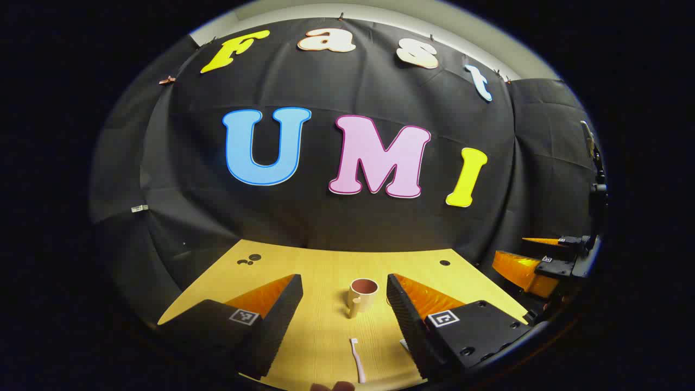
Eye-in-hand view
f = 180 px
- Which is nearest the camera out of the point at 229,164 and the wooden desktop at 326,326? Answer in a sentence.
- The wooden desktop at 326,326 is nearer the lens.
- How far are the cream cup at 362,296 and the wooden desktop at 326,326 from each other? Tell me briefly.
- roughly 14.2 cm
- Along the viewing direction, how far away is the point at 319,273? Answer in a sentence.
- That's 56.9 cm.
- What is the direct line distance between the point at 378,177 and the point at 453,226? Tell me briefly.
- Straight line: 48.9 cm.
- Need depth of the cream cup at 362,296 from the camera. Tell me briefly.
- 37.3 cm.
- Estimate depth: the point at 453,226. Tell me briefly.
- About 72.4 cm from the camera.
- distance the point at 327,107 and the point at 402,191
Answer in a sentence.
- That's roughly 44.0 cm.
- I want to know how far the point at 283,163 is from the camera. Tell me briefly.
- 55.3 cm or so.
